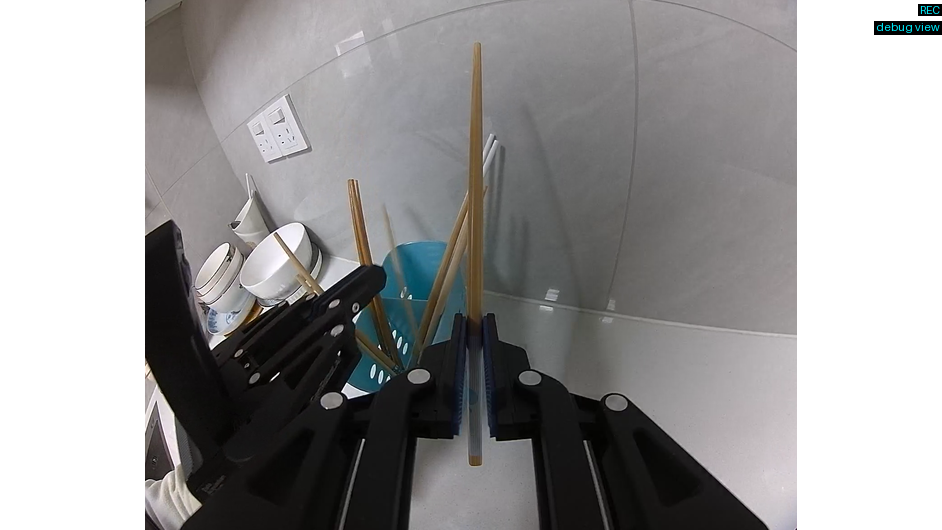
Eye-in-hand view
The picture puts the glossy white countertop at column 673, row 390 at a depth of 9.1 in.
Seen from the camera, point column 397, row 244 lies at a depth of 15.5 in.
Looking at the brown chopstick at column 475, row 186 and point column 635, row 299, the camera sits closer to the brown chopstick at column 475, row 186.
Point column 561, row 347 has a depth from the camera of 12.2 in.
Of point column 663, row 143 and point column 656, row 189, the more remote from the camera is point column 656, row 189.
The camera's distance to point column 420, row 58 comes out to 7.1 in.
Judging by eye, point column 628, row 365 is 10.7 in from the camera.
